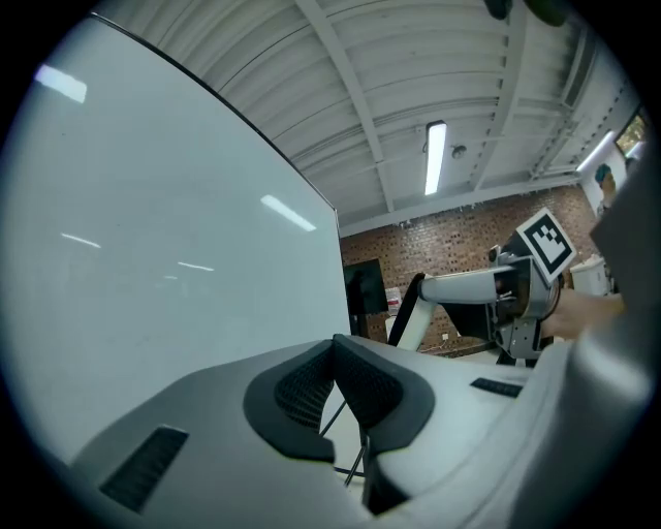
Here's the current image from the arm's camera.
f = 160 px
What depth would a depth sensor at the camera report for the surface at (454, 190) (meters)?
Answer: The surface at (454, 190) sits about 2.36 m away.
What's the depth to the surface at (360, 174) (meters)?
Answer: Roughly 2.09 m from the viewpoint.
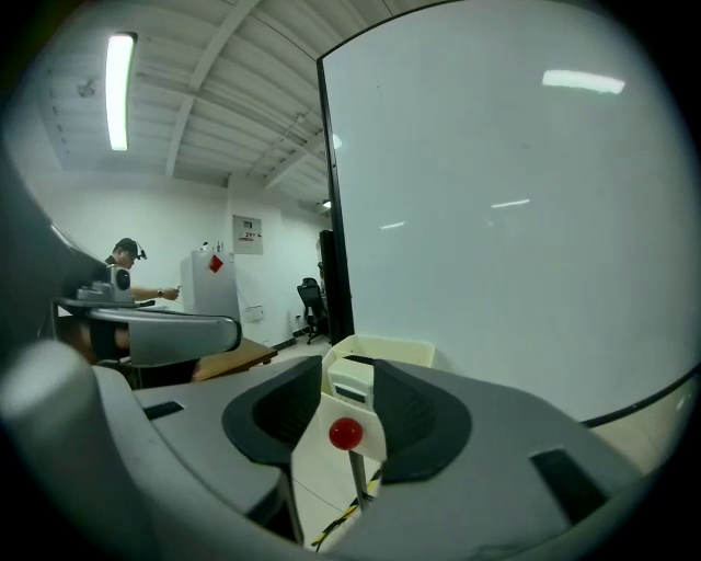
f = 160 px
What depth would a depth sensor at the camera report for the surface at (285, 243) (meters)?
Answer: The surface at (285, 243) sits about 2.73 m away.
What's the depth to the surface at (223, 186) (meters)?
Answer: Roughly 2.03 m from the viewpoint.
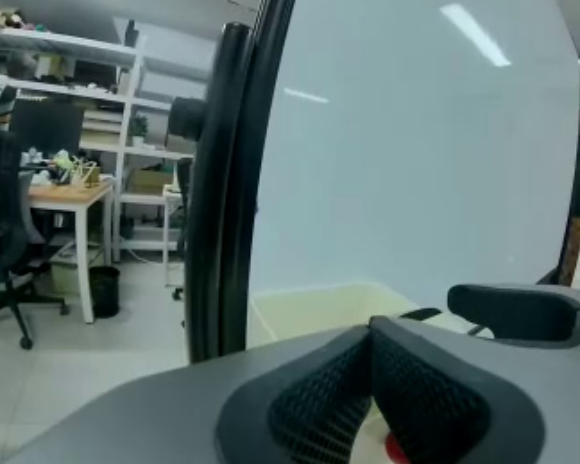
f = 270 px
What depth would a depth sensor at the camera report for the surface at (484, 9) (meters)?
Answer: The surface at (484, 9) sits about 0.24 m away.
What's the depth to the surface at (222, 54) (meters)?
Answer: Roughly 0.14 m from the viewpoint.
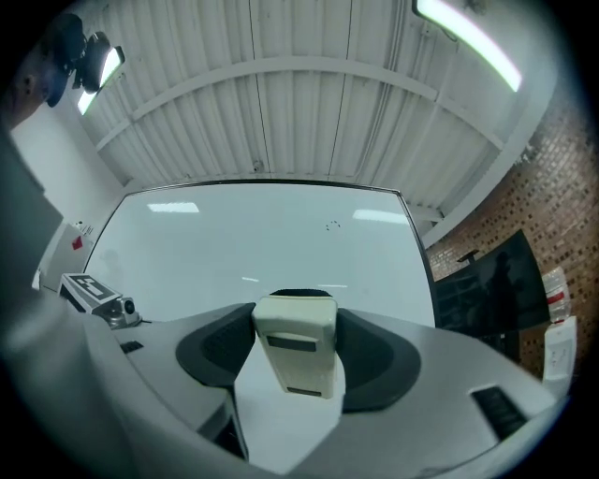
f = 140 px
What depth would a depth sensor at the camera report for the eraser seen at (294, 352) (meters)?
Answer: The eraser seen at (294, 352) sits about 0.08 m away.
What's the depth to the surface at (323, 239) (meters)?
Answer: Roughly 0.30 m from the viewpoint.
